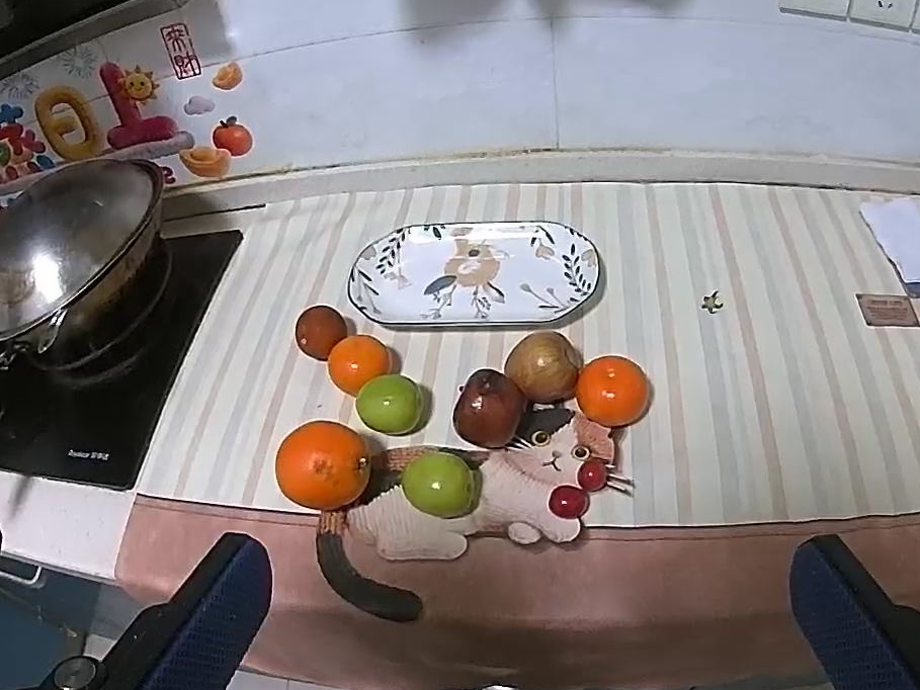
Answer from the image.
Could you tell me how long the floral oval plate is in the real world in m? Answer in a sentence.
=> The longest visible dimension of the floral oval plate is 0.281 metres.
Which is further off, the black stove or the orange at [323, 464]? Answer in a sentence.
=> When the black stove and the orange at [323, 464] are compared by camera distance, the farther is the black stove.
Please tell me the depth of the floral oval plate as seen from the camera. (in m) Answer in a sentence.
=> From the lens, the floral oval plate is about 0.700 metres away.
